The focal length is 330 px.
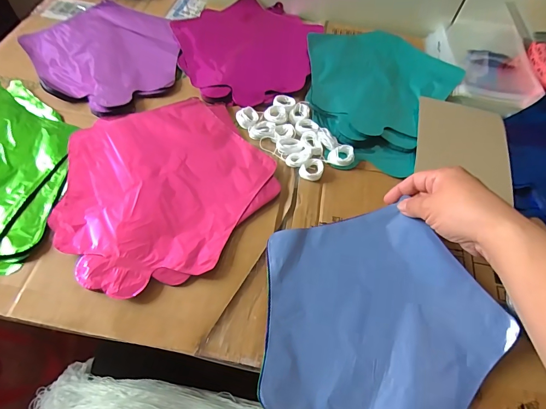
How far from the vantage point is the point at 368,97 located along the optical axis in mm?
496

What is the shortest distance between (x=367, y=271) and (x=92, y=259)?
0.277m

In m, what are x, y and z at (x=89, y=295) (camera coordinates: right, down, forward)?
(-0.176, 0.088, 0.321)

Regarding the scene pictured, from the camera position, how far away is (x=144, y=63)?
502 mm

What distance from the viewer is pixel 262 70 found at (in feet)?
1.698

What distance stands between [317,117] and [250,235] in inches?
8.01

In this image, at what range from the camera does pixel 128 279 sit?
31.9 centimetres

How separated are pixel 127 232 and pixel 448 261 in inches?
13.13

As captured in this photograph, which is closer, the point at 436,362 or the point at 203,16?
the point at 436,362

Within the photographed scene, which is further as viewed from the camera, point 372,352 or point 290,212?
point 290,212

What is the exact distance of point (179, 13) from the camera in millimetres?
597

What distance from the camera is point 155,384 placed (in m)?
0.456

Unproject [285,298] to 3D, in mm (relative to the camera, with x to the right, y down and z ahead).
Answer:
(13, 92, 328)

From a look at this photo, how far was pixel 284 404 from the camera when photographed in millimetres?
284

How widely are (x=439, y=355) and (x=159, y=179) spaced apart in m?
0.344

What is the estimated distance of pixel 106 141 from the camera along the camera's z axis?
414mm

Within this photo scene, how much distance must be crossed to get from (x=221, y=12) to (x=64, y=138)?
35.6cm

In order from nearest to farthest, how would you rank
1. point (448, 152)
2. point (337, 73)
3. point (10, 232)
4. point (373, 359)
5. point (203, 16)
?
point (373, 359) < point (10, 232) < point (448, 152) < point (337, 73) < point (203, 16)

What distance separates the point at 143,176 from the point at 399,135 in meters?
0.331

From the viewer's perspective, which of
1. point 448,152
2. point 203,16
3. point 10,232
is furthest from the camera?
point 203,16

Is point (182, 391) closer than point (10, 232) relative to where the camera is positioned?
No

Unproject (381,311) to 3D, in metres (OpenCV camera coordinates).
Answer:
(0.107, 0.106, 0.331)

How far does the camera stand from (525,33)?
489mm
